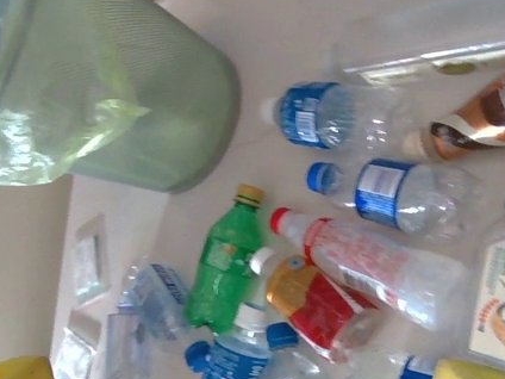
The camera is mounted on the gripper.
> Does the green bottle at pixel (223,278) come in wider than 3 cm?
Yes.
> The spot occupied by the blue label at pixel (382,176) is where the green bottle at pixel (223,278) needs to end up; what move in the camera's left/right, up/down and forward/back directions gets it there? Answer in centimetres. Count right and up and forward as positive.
(+13.3, +9.7, -10.7)
